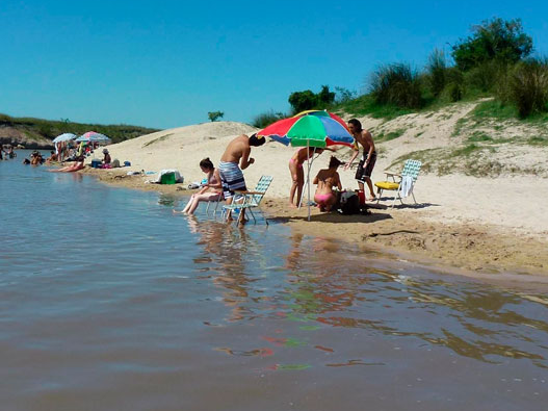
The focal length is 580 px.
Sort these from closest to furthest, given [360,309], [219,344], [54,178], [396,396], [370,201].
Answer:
1. [396,396]
2. [219,344]
3. [360,309]
4. [370,201]
5. [54,178]

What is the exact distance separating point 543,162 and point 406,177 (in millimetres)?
4488

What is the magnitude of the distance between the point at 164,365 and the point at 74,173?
28923 millimetres

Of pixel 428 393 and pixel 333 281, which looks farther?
pixel 333 281

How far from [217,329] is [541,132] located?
16187 mm

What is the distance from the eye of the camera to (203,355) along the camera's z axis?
4.46 m

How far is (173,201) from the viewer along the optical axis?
56.4ft

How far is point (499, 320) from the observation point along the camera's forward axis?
18.8ft

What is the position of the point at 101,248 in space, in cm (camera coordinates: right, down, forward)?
(-264, 64, 885)

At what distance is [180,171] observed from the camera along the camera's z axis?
91.7 ft

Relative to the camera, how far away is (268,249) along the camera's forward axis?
9.40 meters

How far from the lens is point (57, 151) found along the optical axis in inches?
1657

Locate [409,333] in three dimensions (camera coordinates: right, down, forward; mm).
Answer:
(1140, 1072, 5239)

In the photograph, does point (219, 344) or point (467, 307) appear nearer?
point (219, 344)

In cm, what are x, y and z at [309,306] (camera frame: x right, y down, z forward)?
(34, 99, 603)

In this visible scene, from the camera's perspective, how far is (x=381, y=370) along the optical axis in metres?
4.36

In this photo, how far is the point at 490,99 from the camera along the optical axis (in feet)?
74.0

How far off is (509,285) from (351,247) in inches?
116

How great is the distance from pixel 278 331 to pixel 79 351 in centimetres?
167

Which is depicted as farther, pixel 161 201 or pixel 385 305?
pixel 161 201

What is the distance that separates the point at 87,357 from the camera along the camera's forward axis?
4273 millimetres

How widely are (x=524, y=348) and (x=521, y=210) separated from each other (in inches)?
291

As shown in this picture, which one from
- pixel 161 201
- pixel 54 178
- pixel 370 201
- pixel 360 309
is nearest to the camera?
pixel 360 309
